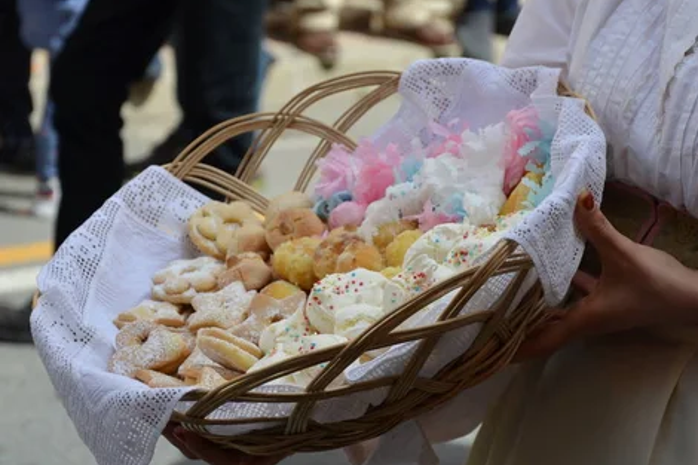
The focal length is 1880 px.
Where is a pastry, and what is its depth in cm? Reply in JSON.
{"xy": [351, 296], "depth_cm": 155.6}
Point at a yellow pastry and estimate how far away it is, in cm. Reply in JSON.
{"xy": [291, 226], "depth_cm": 172.0}
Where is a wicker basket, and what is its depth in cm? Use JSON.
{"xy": [379, 335], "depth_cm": 142.1}
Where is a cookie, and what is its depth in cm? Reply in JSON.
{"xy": [149, 349], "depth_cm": 156.9}
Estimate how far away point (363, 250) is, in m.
1.643
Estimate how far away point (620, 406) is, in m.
1.618
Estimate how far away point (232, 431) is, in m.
1.461
